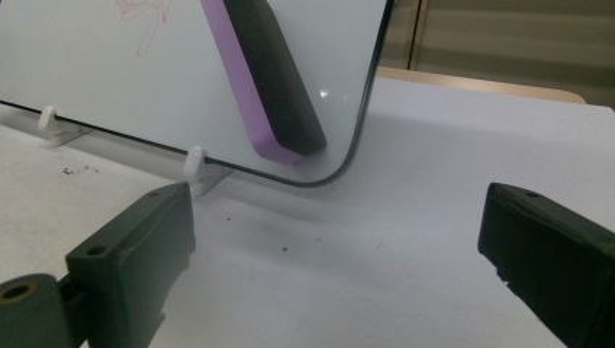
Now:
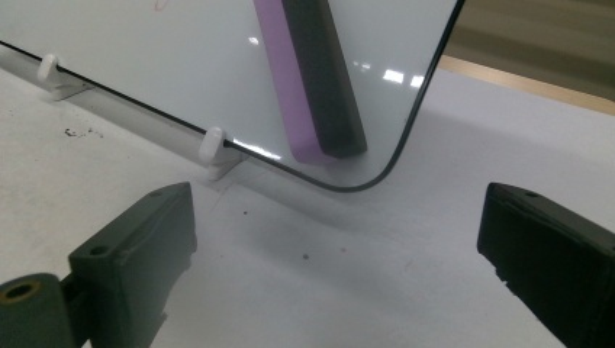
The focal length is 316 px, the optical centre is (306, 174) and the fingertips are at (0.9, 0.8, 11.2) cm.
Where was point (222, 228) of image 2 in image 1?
[208, 233]
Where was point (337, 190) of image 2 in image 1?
[306, 186]
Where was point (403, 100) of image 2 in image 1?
[354, 101]
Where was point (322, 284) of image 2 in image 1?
[301, 270]
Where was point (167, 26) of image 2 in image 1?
[148, 68]
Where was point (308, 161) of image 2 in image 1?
[273, 158]
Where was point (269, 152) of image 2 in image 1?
[242, 161]
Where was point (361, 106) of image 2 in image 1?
[318, 110]
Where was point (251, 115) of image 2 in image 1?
[225, 132]
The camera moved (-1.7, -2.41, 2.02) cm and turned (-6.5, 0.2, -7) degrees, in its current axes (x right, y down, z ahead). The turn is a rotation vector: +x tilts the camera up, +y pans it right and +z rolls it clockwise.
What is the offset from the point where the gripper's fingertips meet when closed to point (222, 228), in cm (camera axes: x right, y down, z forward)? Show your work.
Match in image 1: (208, 233)
Lens distortion: small
Without the rotation = (208, 233) rotated by (6.5, -0.2, 7) degrees = (204, 184)
Shift in y = 184 − 228 = -44 px
Pixels from centre = 184 − 174 = 10 px
Depth = (focal length × move down − pixels from centre × move ahead) ÷ shift = (316 × (-2.41) − 10 × 2.02) ÷ (-44) = (-761.56 − 20.2) ÷ (-44) = -781.76 ÷ (-44) = 17.8 cm
Right of the camera = (x − centre x) × depth ÷ focal length = (222 − 306) × 17.8 ÷ 316 = -4.7 cm
Down from the camera = (y − centre y) × depth ÷ focal length = (228 − 174) × 17.8 ÷ 316 = 3.0 cm
Offset = (right, down, depth) − fingertips = (-4.7, 3.0, 17.8) − (0.9, 0.8, 11.2) = (-5.6, 2.2, 6.6) cm
Would the fingertips close on that exact spot? no
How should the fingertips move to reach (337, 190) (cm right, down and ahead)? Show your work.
Match in image 1: (306, 186)
Lens distortion: small
Without the rotation = (306, 186) rotated by (6.5, -0.2, 7) degrees = (306, 150)
Shift in y = 150 − 190 = -40 px
Pixels from centre = 150 − 174 = -24 px
Depth = (focal length × move down − pixels from centre × move ahead) ÷ shift = (316 × (-2.41) − (-24) × 2.02) ÷ (-40) = (-761.56 − (-48.48)) ÷ (-40) = -713.08 ÷ (-40) = 17.8 cm
Right of the camera = (x − centre x) × depth ÷ focal length = (337 − 306) × 17.8 ÷ 316 = 1.7 cm
Down from the camera = (y − centre y) × depth ÷ focal length = (190 − 174) × 17.8 ÷ 316 = 0.9 cm
Offset = (right, down, depth) − fingertips = (1.7, 0.9, 17.8) − (0.9, 0.8, 11.2) = (0.8, 0.1, 6.6) cm
Would the fingertips close on that exact spot? no
